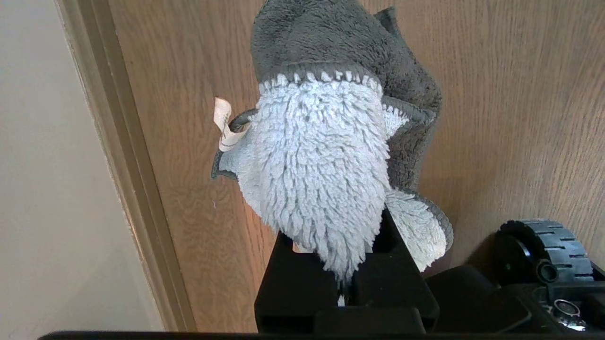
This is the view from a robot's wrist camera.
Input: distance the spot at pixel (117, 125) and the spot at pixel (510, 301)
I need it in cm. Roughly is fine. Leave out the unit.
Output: 53
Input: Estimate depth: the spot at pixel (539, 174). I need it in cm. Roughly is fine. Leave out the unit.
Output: 49
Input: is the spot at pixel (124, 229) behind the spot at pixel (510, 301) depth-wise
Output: yes
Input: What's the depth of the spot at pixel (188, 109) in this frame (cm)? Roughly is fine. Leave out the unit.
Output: 43
